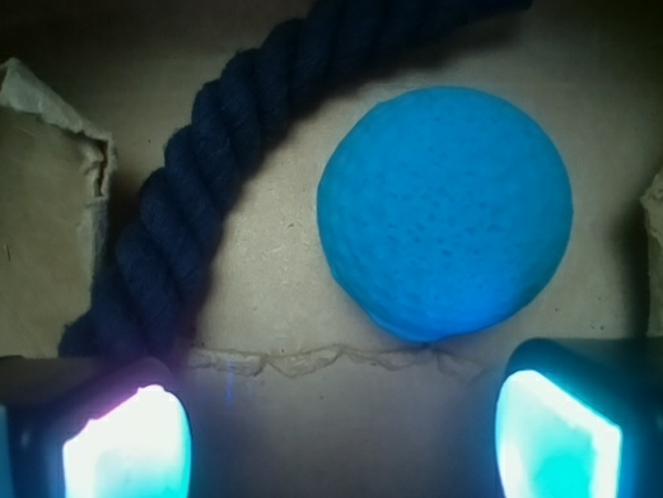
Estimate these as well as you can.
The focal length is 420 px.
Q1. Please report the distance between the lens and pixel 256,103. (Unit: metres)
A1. 0.085

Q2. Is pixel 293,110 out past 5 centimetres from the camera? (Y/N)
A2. Y.

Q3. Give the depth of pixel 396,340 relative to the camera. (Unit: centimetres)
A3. 8.9

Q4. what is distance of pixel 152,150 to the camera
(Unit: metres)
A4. 0.094

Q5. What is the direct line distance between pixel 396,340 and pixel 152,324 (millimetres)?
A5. 50

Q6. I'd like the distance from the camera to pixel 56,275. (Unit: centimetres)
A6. 9.2

